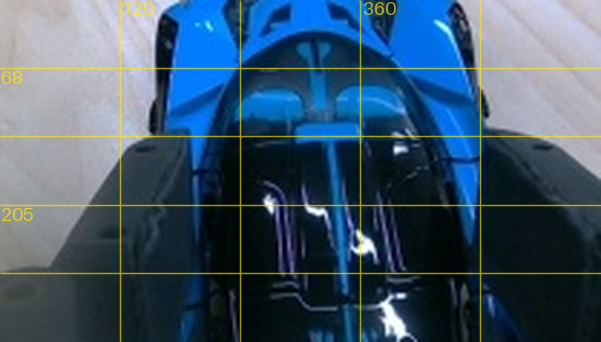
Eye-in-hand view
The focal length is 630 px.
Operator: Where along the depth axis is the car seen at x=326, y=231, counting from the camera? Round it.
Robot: About 9 cm
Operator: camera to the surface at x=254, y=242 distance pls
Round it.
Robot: About 9 cm
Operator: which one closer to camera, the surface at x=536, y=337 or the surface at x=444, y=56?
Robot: The surface at x=536, y=337
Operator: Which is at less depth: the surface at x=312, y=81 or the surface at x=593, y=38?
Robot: The surface at x=312, y=81
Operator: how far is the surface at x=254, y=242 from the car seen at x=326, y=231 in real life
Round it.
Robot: About 1 cm
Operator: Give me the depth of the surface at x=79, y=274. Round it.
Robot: About 7 cm
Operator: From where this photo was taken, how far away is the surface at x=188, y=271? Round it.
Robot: About 9 cm
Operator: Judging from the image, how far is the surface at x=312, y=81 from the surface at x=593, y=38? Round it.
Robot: About 9 cm
